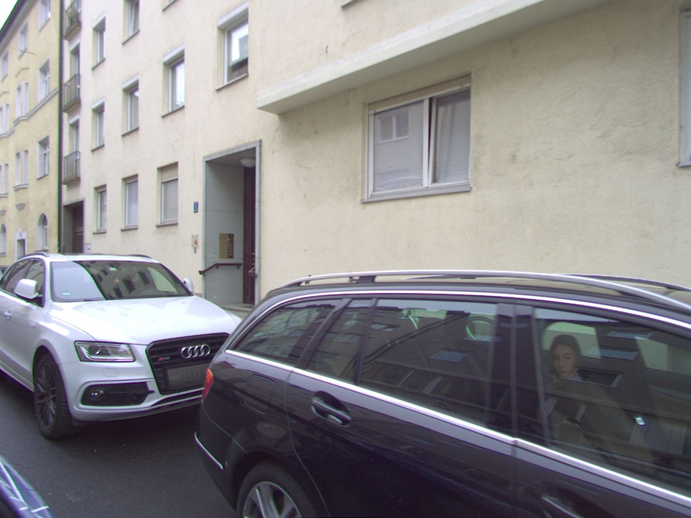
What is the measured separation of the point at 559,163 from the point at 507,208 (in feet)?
2.44

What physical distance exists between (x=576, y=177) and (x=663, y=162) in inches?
31.0

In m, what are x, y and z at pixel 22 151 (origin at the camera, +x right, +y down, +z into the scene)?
(-15.84, -5.13, 21.15)

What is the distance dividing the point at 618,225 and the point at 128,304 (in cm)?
510

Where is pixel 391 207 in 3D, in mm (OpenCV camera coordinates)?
(699, -751, 6454)

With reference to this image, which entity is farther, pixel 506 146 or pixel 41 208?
pixel 41 208

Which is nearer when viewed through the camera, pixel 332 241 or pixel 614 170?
pixel 614 170

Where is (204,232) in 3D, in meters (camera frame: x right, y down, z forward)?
(-3.21, -0.61, 9.86)

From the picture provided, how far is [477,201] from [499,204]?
0.28 m

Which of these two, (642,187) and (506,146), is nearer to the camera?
(642,187)

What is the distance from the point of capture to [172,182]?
1156 centimetres

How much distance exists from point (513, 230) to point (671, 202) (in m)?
1.57

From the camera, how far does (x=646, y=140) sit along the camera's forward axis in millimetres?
4361

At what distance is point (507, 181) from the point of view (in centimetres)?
531

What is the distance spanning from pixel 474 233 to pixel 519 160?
1.01 m

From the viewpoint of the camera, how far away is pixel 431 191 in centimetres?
615

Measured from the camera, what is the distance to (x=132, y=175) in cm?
1271

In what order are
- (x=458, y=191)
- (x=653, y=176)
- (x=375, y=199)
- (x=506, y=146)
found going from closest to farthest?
1. (x=653, y=176)
2. (x=506, y=146)
3. (x=458, y=191)
4. (x=375, y=199)

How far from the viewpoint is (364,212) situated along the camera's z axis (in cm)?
681

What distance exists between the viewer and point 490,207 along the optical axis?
5.41 metres

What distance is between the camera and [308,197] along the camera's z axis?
7654 mm

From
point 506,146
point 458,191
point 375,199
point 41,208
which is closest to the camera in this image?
point 506,146

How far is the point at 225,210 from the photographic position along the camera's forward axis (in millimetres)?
10173
